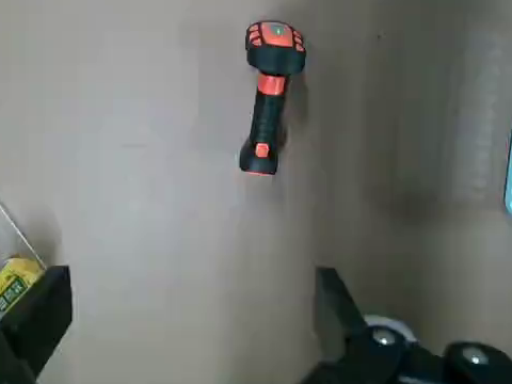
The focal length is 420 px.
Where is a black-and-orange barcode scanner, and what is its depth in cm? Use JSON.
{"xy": [275, 50], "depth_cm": 47.7}
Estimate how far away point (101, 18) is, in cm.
55.7
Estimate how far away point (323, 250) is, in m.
0.60
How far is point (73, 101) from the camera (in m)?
0.57
